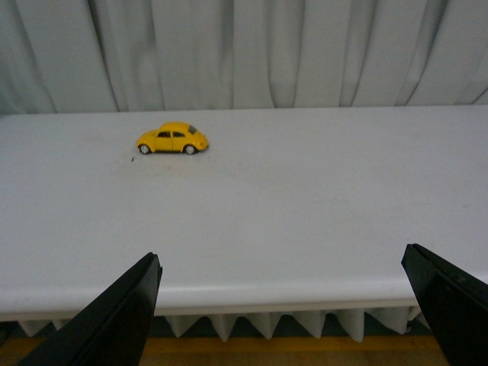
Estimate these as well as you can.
Tell me whether the jaws would still fall short of the toy once pushed 20 inches along their axis.
Nope
Which way, and how far, should the hand shift sideways to be centered on the toy in inches? A rough figure will do.
Left: 5 inches
